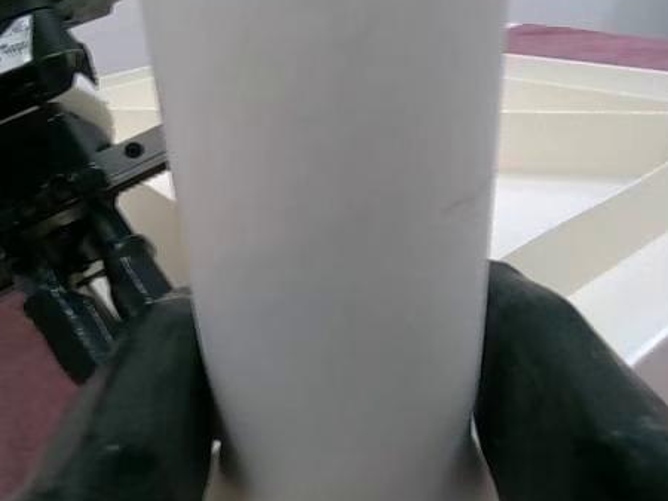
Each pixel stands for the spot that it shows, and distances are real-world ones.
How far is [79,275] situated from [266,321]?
11.0cm

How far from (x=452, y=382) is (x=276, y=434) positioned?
22mm

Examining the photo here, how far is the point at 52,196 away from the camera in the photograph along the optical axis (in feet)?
0.438

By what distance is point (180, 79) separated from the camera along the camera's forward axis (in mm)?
60

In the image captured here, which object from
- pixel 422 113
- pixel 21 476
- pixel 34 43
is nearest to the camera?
pixel 422 113

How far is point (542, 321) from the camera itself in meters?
0.073

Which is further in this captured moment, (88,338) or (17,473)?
(17,473)

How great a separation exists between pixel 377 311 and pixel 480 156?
0.020 meters

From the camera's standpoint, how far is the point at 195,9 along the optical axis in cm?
5.7

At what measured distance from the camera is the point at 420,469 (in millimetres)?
75

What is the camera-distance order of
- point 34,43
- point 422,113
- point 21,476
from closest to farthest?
1. point 422,113
2. point 34,43
3. point 21,476

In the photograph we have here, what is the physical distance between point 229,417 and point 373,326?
0.023 m

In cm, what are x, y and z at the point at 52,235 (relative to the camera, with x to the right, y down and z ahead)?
(-7.3, -0.4, 15.0)

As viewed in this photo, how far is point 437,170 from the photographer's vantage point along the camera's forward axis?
0.062m

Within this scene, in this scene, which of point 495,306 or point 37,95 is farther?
point 37,95

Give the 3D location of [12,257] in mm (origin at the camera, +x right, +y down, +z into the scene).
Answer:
(-84, 2, 151)

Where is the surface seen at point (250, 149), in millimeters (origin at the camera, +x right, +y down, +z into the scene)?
(-8, -10, 60)

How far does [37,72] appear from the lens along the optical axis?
0.379ft

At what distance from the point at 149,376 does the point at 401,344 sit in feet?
0.095

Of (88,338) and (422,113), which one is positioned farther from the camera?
(88,338)

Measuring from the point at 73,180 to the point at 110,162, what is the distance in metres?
0.019

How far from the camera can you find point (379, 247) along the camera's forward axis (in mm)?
63

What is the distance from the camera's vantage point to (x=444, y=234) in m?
0.065
